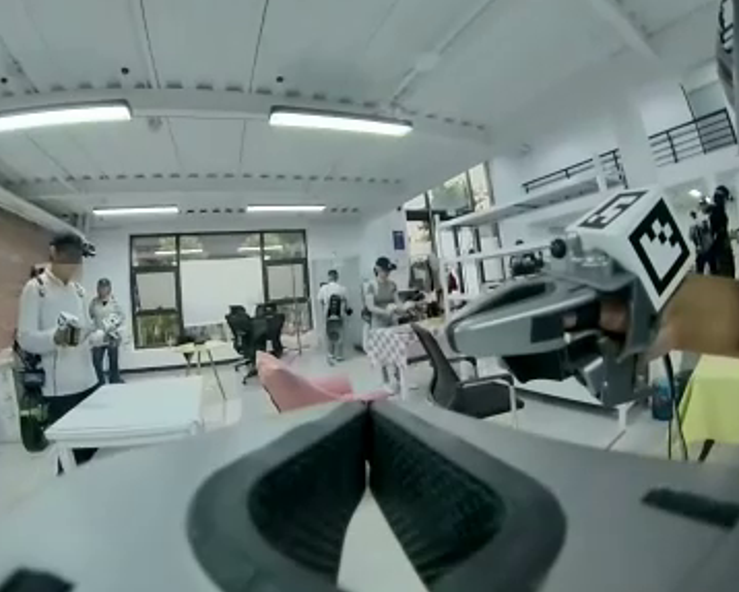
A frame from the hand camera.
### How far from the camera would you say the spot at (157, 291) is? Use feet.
14.7 feet

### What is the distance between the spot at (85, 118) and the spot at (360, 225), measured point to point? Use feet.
13.4 feet

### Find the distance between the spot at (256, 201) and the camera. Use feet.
14.4 feet

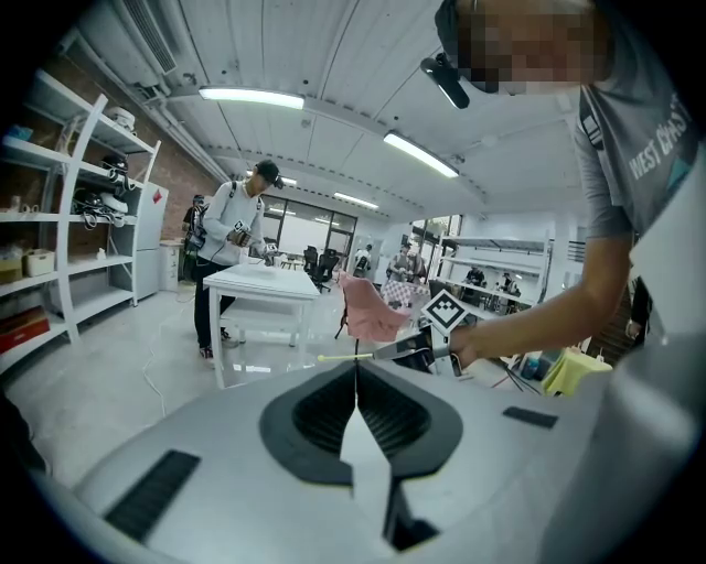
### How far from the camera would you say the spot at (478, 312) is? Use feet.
7.4 feet

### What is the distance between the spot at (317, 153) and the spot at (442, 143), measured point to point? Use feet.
7.1 feet

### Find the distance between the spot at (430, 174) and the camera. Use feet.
8.4 feet

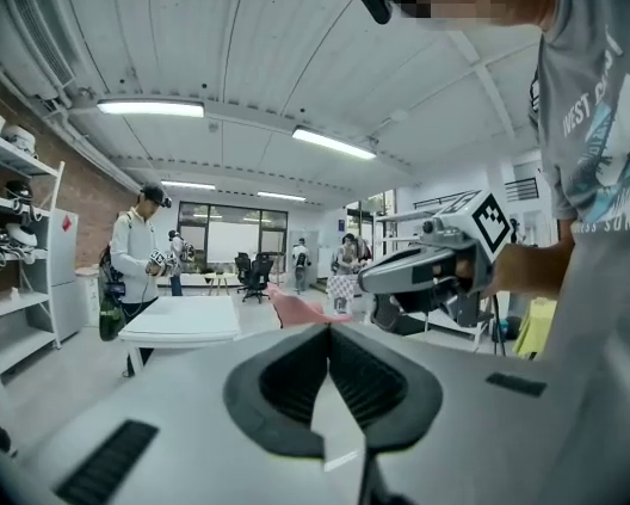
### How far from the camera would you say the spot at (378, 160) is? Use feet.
8.3 feet

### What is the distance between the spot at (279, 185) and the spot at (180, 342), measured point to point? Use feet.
12.1 feet

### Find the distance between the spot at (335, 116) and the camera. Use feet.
6.0 feet

